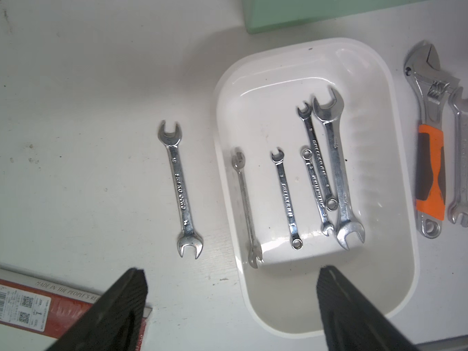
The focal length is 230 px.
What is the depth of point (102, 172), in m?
0.270
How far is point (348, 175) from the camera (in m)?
0.270
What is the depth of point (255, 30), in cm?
25.5
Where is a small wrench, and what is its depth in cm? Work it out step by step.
Pixel: (465, 106)
Opposite edges: (463, 98), (463, 226)
Size in pixels = 226 - 98 = 128 px
Physical size: about 14.1 cm
Depth = focal length * physical size / size in pixels = 230 * 14.1 / 128 = 25.3 cm
